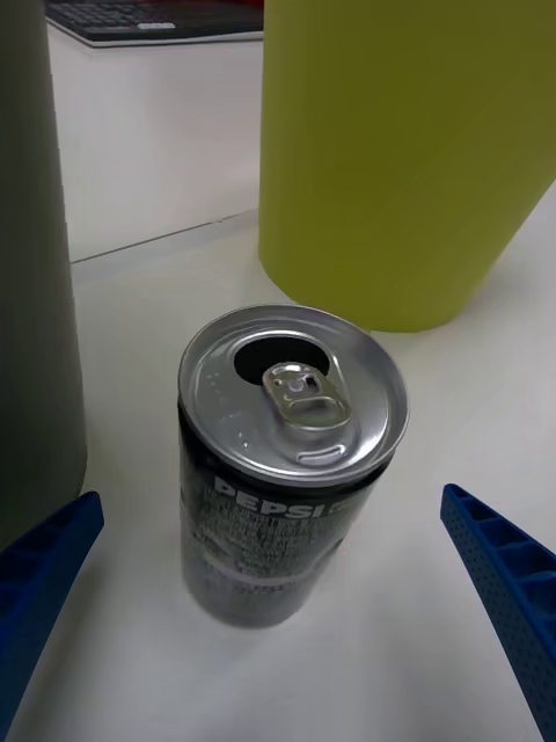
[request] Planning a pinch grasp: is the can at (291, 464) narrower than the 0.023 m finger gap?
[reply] nope
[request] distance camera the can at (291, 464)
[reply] 9.0 cm
